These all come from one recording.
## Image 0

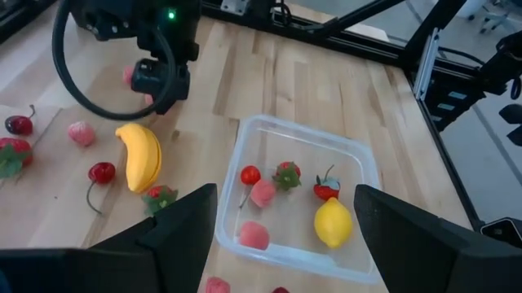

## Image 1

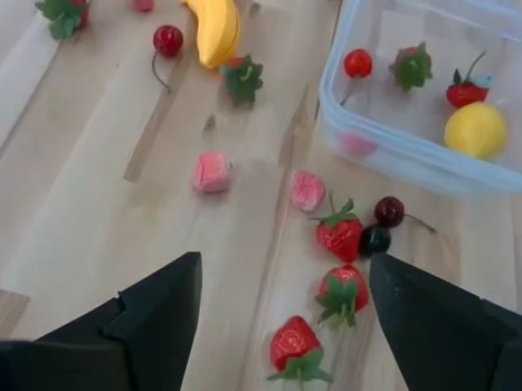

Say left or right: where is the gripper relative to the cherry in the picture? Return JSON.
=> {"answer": "left"}
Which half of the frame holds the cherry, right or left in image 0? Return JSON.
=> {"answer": "left"}
